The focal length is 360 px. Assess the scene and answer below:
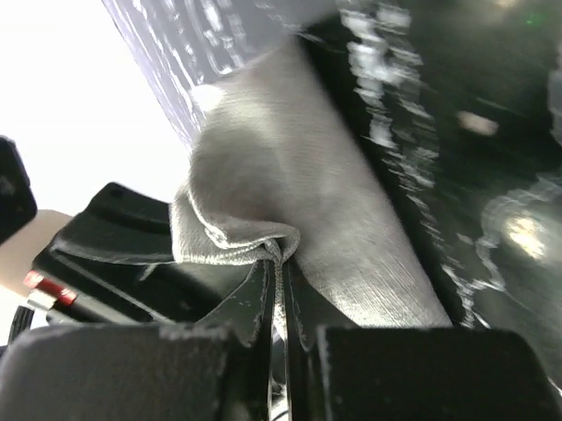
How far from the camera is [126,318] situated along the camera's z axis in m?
0.150

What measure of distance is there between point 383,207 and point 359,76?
45 mm

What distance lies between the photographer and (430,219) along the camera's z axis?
0.379ft

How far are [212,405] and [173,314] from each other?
136 millimetres

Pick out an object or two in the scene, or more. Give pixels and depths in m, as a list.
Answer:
- napkin (327, 183): 0.123 m

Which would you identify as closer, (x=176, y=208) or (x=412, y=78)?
(x=412, y=78)

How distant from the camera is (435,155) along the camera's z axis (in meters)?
0.097

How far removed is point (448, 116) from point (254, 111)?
2.40 inches

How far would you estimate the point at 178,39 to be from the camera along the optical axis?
0.857ft

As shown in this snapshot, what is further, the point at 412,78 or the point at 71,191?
the point at 71,191

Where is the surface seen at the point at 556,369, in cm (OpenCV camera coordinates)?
(7.9, 4.5, 10.1)

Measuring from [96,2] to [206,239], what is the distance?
57.8 cm

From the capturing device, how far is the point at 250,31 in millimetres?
153

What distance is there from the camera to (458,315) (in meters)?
0.132

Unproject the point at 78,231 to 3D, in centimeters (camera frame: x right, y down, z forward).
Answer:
(-8.6, 0.9, 15.3)

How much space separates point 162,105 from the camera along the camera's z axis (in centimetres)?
54.9

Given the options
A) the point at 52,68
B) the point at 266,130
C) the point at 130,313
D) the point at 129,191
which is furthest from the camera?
the point at 52,68

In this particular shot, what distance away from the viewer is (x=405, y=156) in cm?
10.8
